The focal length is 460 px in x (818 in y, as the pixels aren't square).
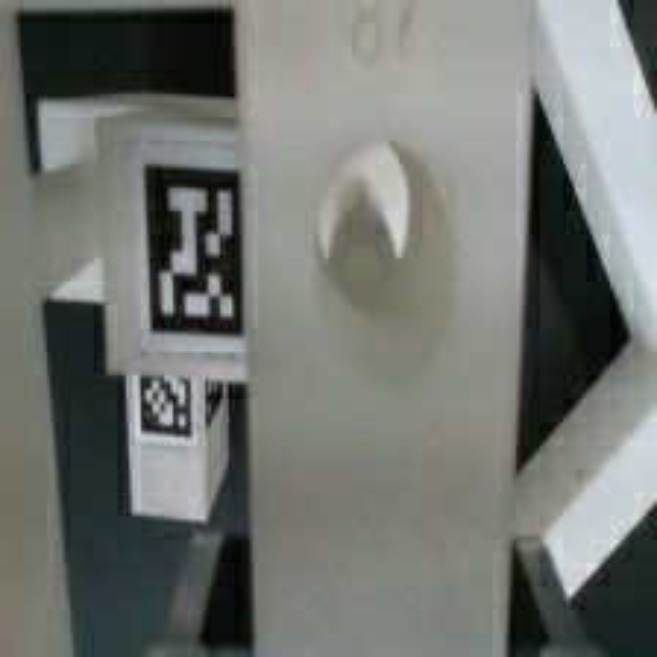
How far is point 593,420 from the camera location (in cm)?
19.3

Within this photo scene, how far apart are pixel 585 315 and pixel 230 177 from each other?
167 millimetres

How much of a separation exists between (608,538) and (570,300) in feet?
0.18

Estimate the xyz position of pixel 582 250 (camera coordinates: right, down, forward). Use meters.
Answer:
(0.104, -0.017, 0.195)

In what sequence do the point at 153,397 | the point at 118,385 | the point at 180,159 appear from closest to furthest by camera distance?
the point at 180,159
the point at 153,397
the point at 118,385

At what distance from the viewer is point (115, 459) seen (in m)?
0.21

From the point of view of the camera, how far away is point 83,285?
0.410 feet

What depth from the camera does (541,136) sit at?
18.8cm

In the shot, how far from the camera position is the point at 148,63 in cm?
18.7

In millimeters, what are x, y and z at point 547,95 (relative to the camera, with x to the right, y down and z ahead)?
(81, -49, 177)

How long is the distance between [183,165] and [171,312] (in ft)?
0.06

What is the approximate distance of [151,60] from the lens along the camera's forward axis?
0.19 m

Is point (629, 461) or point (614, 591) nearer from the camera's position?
point (629, 461)

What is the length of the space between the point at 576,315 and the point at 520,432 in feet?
0.12

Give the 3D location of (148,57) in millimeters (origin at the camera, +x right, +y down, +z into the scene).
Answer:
(-74, -60, 187)

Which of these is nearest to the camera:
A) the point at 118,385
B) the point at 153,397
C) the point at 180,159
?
the point at 180,159

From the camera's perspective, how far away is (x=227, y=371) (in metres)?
0.10

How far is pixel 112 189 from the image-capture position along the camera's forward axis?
0.309 feet

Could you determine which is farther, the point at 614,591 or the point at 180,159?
the point at 614,591

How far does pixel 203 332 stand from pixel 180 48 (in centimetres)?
11.3

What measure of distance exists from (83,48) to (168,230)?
12.5cm

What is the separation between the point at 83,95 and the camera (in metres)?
0.19
